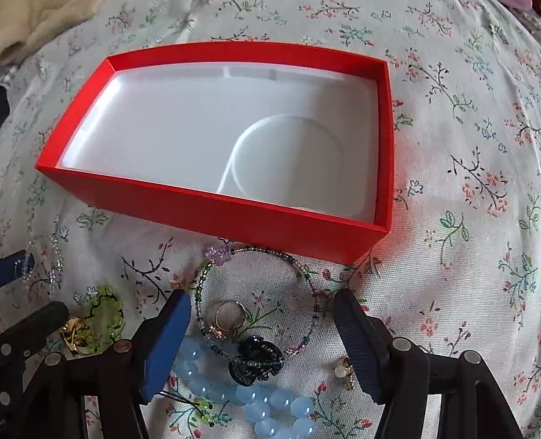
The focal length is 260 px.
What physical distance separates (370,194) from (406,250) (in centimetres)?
4.8

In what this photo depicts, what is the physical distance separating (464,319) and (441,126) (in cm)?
12.6

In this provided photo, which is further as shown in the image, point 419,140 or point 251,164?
point 419,140

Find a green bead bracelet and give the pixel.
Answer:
[106, 304]

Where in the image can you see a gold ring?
[231,315]

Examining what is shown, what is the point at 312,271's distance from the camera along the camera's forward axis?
0.128 metres

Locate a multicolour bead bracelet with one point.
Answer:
(271, 256)

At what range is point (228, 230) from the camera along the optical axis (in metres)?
0.116

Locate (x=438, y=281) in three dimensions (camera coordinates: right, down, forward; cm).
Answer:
(8.9, 3.2, 11.5)

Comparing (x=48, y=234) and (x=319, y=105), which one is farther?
(x=48, y=234)

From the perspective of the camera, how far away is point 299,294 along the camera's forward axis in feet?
0.411

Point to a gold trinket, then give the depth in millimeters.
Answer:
[74, 334], 120 millimeters

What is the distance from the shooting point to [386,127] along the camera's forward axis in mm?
95

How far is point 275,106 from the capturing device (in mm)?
123

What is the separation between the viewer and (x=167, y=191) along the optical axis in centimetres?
8.9

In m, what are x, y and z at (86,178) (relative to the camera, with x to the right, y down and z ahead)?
(-0.084, -0.020, 0.097)

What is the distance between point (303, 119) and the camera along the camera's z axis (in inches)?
4.73

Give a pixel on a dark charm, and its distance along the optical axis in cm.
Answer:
(256,357), 10.7 cm

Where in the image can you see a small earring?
[345, 370]

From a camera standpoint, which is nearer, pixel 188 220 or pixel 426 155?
pixel 188 220

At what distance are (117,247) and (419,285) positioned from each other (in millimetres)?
174

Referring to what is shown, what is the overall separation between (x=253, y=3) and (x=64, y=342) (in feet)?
1.105

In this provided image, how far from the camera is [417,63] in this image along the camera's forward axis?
16.1cm
